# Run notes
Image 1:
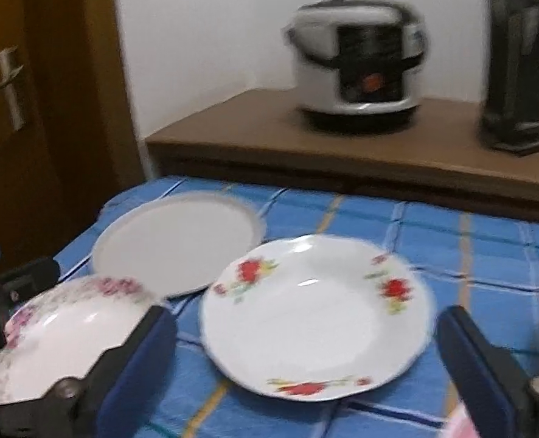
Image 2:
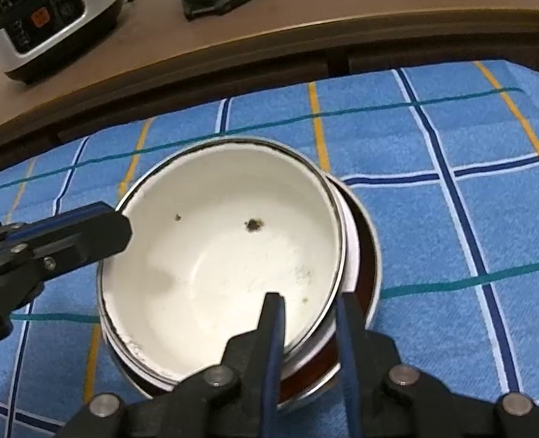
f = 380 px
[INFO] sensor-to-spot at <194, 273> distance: 7.1 in
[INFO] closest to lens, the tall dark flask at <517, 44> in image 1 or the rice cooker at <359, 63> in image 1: the tall dark flask
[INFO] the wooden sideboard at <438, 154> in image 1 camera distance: 18.3 in
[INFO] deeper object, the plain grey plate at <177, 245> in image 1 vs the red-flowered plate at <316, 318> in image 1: the plain grey plate
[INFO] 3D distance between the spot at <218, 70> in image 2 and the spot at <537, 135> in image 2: 11.6 in
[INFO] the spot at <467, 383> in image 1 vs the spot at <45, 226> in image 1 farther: the spot at <45, 226> in image 1
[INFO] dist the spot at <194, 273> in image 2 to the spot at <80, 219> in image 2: 2.5 in
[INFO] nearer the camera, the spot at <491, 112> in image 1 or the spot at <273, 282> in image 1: the spot at <273, 282> in image 1
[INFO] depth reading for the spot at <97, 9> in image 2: 15.5 in
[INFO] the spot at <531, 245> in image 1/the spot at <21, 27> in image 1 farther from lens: the spot at <21, 27> in image 1
